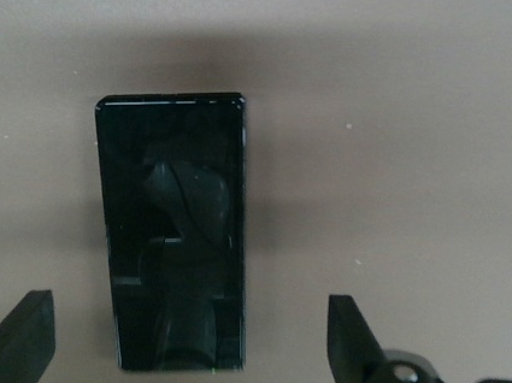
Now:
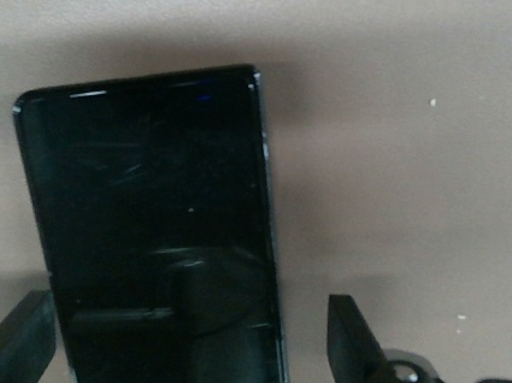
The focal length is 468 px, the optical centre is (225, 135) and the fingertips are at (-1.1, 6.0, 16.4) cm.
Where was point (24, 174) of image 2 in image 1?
[97, 160]
